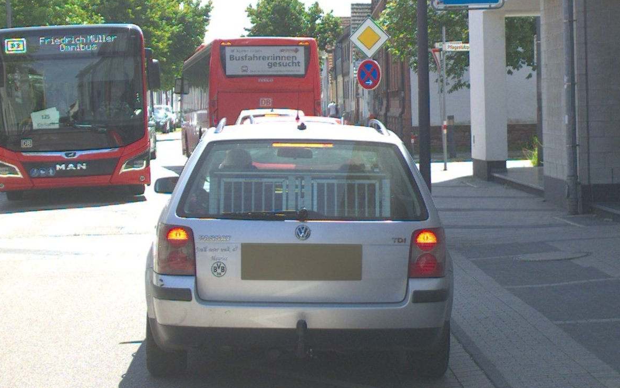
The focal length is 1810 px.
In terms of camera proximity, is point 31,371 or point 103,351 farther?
point 103,351

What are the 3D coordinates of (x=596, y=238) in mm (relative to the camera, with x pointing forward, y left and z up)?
(19394, -3081, -472)

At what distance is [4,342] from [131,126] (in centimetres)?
1743

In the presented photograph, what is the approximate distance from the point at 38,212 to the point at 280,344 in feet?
58.0

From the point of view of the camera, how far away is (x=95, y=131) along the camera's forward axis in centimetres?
2949

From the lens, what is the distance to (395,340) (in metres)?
9.44

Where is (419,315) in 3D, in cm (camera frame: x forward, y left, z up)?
(939, -57, -63)

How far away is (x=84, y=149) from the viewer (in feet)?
96.2

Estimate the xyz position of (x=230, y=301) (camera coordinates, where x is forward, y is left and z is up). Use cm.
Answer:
(945, 41, -56)

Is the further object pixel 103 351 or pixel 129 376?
pixel 103 351

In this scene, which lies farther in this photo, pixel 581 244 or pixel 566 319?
pixel 581 244

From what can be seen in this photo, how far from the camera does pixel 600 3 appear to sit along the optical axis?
23.1 meters

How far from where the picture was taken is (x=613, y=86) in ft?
76.0

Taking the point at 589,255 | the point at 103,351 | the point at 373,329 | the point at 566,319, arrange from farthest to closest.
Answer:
the point at 589,255
the point at 566,319
the point at 103,351
the point at 373,329

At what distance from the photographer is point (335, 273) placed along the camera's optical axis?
9452 millimetres

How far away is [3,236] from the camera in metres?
22.3

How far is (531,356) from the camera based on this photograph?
11164 mm

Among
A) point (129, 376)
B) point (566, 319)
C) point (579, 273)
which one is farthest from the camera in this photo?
point (579, 273)

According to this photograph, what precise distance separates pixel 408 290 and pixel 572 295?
204 inches

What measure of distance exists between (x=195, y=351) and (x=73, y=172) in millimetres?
20052

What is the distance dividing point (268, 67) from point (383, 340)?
3083cm

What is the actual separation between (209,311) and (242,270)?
0.28 m

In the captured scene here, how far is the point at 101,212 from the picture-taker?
26344mm
